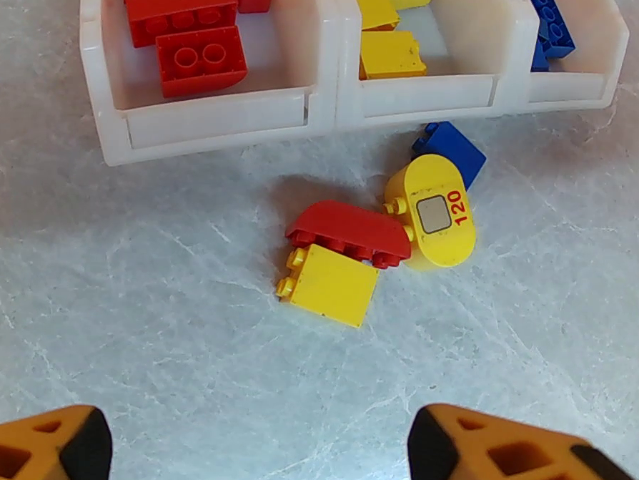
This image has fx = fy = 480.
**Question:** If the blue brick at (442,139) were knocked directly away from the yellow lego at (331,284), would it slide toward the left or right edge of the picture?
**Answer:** right

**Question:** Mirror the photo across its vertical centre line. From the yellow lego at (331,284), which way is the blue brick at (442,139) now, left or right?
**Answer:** left

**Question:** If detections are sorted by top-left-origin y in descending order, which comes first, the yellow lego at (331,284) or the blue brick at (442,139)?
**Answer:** the yellow lego

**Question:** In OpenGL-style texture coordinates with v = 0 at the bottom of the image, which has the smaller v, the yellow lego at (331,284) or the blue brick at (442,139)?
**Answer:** the yellow lego

